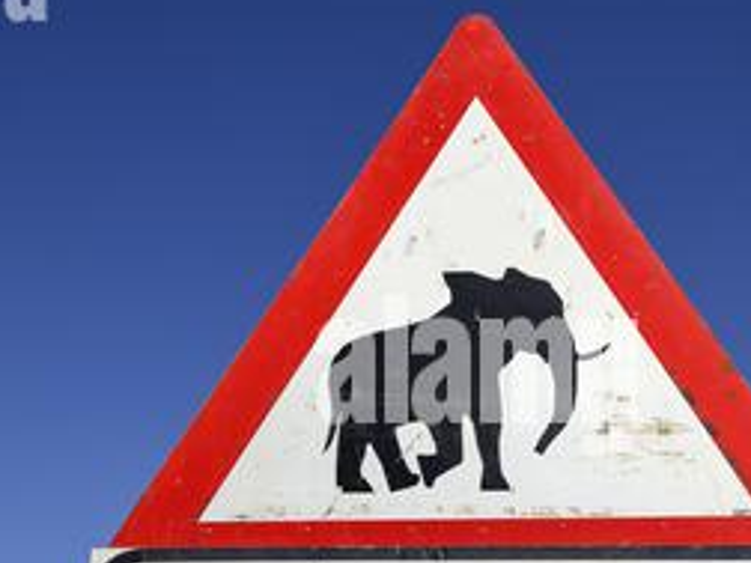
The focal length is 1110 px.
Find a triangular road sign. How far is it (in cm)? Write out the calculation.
Location: (484, 257)
Opposite edges: (239, 352), (740, 376)
Size in pixels = √((740 − 239)² + (376 − 352)²) = 502 px
True size ≈ 85.4 cm
Depth = focal length × true size / size in pixels = 1110 × 85.4 / 502 = 188.8 cm
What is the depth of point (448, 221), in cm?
200.1
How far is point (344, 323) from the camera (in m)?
1.949
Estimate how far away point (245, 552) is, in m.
1.813
